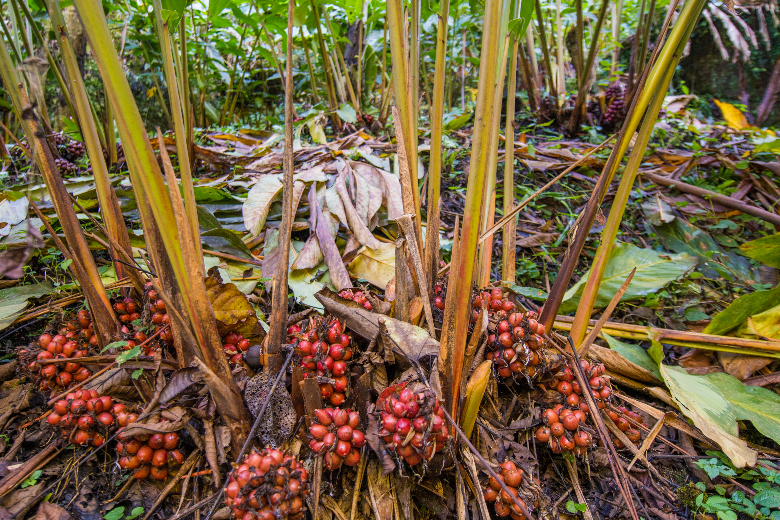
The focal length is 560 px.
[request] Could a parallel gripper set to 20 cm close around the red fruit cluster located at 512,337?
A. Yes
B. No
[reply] A
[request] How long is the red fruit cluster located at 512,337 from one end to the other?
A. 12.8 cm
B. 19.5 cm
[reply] A
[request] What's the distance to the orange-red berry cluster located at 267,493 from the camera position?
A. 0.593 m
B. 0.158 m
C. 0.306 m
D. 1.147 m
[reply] A
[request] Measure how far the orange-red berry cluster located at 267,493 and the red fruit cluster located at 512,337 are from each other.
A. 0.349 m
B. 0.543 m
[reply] A
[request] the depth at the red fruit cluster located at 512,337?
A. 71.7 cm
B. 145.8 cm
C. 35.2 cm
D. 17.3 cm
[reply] A
